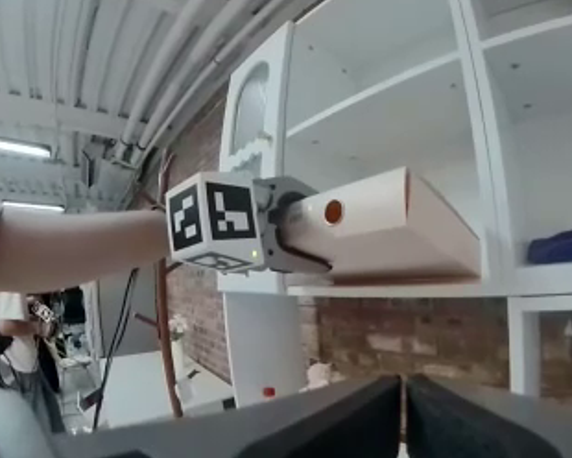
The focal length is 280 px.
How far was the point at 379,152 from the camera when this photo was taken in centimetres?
60.9

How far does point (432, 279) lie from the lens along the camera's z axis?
31.3 centimetres

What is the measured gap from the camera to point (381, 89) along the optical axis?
389 mm

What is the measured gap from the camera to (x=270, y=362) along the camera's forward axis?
0.78 meters

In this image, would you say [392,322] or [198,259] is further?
[392,322]

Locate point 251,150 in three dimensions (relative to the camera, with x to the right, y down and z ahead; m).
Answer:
(-0.082, -0.177, 0.656)

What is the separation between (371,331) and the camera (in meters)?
0.72

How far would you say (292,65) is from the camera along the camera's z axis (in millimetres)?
617

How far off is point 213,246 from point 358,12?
61.9cm

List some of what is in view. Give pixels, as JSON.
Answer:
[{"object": "folder", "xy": [403, 231]}]

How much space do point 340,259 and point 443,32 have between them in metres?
0.62

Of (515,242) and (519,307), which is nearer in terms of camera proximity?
(519,307)

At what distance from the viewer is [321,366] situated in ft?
2.22

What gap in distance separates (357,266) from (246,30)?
1.50m

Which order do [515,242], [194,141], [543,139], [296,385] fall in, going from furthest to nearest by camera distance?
[194,141], [296,385], [543,139], [515,242]

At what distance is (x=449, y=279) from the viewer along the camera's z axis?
29.4cm

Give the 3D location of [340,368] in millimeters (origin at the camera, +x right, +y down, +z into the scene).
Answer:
(147, 438, 814)

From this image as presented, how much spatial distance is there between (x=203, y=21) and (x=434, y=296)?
1941 millimetres
